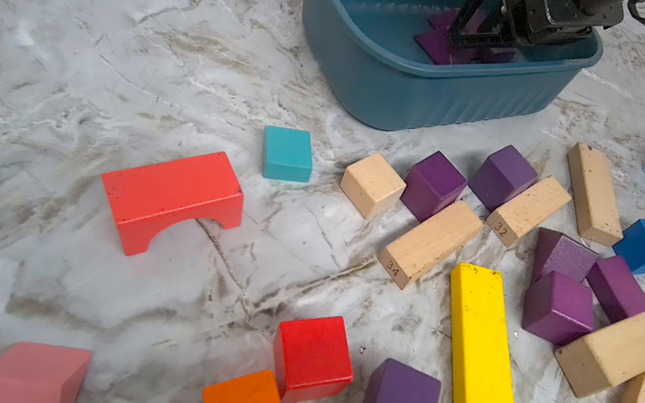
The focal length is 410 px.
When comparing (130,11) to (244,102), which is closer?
(244,102)

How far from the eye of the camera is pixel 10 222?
0.215 m

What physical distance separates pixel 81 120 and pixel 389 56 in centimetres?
17.9

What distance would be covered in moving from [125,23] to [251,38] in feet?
0.269

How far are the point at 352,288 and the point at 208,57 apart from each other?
0.183 meters

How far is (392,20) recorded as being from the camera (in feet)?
1.257

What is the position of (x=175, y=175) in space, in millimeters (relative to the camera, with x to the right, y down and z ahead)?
(-71, -11, 217)

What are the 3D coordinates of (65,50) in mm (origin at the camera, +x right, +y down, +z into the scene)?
(-154, -84, 282)

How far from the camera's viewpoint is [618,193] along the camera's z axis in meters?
0.334

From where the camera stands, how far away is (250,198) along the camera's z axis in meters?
0.250

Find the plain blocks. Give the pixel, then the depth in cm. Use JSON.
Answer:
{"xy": [429, 241], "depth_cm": 24.2}

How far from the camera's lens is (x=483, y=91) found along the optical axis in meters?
0.297

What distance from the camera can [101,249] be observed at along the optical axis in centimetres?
21.7

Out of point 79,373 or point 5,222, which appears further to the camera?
point 5,222

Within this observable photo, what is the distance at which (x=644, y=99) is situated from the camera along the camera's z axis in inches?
16.97

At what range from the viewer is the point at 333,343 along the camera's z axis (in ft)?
0.616

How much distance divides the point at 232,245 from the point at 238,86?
0.117 m

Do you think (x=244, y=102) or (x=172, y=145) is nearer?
(x=172, y=145)
